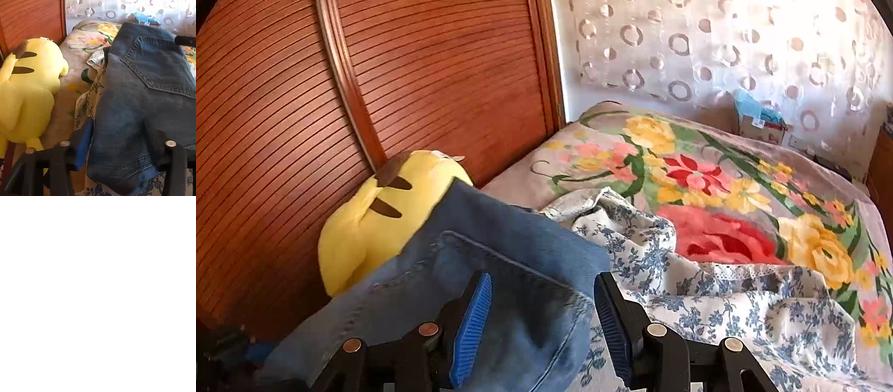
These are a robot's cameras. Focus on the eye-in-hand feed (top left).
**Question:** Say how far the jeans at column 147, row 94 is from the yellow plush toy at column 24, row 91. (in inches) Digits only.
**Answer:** 13.2

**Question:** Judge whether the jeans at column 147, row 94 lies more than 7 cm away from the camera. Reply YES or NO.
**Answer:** YES

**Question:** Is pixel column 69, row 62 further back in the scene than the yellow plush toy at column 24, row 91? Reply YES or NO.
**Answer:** YES

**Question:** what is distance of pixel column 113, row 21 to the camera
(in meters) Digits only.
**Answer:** 1.600

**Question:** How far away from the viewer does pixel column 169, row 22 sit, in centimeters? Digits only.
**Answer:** 146.6

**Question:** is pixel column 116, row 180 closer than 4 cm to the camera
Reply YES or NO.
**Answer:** NO

